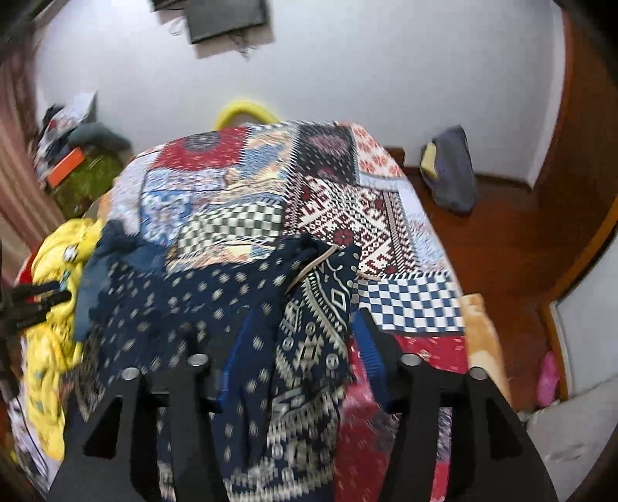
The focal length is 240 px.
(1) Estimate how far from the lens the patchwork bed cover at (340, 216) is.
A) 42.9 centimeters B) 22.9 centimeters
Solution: A
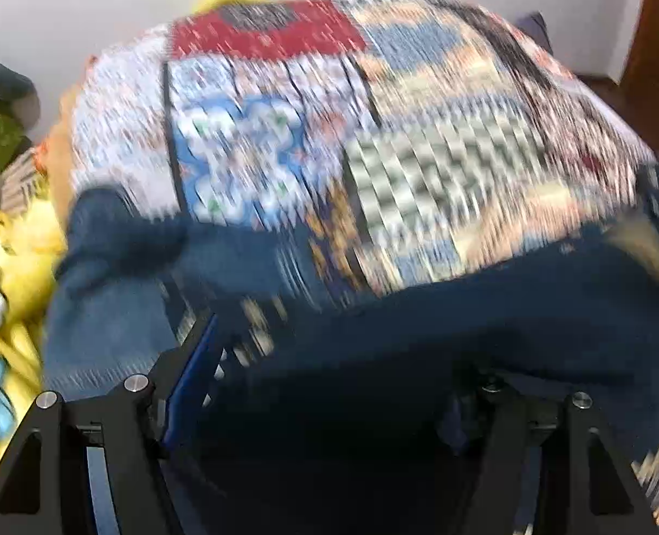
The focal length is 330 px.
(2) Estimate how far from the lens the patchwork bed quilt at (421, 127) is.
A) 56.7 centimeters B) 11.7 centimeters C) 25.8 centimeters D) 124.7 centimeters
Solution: C
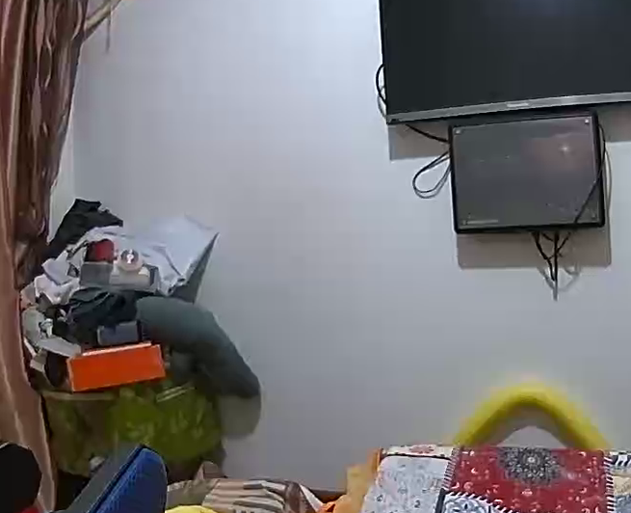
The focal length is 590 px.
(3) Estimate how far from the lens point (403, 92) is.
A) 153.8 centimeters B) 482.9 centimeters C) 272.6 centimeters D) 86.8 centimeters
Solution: A
